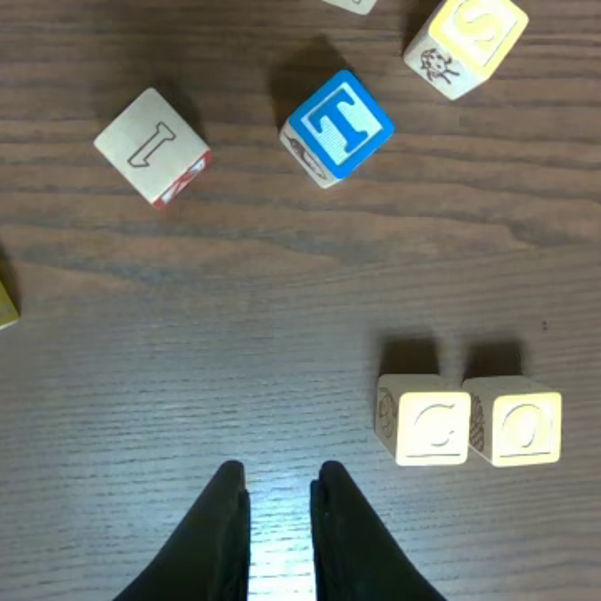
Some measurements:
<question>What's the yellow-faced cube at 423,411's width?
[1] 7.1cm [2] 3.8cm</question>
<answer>2</answer>
